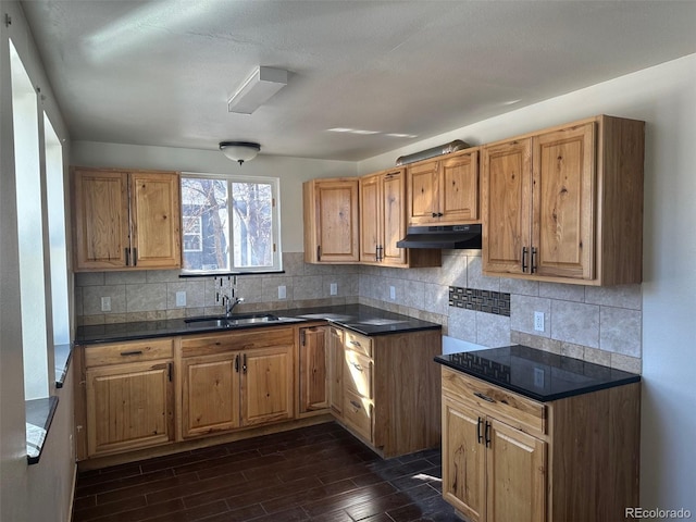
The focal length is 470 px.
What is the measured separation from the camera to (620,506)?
2.30 m

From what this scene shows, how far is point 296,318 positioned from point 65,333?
1.74 meters

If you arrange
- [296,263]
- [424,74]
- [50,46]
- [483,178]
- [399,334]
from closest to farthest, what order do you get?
[50,46] < [424,74] < [483,178] < [399,334] < [296,263]

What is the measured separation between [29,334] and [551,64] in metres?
2.58

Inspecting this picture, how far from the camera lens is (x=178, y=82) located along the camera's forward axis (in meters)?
2.40

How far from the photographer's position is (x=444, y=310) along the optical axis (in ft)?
12.1

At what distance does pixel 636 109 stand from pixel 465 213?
1061mm

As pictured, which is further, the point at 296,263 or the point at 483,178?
the point at 296,263

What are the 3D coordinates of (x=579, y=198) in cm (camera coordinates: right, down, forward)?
(111, -30, 228)

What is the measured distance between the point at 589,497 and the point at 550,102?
2110 mm

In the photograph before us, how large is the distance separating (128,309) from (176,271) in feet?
1.60

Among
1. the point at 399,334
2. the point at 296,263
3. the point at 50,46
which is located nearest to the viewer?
the point at 50,46

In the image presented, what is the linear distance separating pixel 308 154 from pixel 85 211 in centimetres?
196

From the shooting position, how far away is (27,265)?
6.25 feet

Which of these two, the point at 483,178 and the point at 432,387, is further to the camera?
the point at 432,387

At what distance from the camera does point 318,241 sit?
4.38 metres

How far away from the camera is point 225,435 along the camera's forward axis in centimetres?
381

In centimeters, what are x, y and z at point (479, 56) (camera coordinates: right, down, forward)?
(58, -91, 210)

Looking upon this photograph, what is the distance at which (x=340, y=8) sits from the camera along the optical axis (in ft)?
5.39

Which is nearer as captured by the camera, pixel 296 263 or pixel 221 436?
pixel 221 436

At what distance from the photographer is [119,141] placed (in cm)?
381

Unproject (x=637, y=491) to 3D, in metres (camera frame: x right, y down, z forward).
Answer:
(1.45, 1.15, 2.37)

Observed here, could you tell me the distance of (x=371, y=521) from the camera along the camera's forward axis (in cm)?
270
